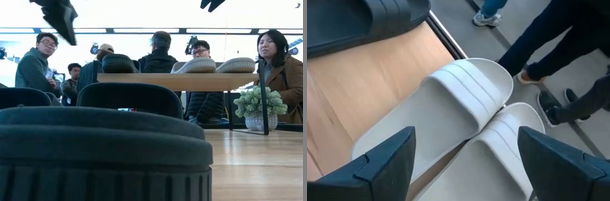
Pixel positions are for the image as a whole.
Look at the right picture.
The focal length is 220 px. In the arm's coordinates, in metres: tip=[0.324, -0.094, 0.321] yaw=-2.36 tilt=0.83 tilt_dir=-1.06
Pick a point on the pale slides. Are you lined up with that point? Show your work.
Pale slides: at (453, 106)
Going straight down, the gripper lands at: (422, 171)
Gap right in the picture ≈ 0.034 m
Gap up in the picture ≈ 0.081 m
Picture right, in the arm's axes = (cos(yaw), sin(yaw)) = (cos(-2.36), sin(-2.36)) = (-0.710, -0.704)
Picture up, in the arm's axes = (-sin(yaw), cos(yaw)) = (0.704, -0.710)
Move = gap right × picture right + gap up × picture up = 0.034 × (-0.710, -0.704) + 0.081 × (0.704, -0.710) = (0.033, -0.081) m
New position = tip + move = (0.324, -0.094) + (0.033, -0.081) = (0.357, -0.175) m
Distance to move = √(0.033² + (-0.081)²) = 0.087 m
Lined up (within 0.02 m)? 0.087 ≥ 0.02, so no
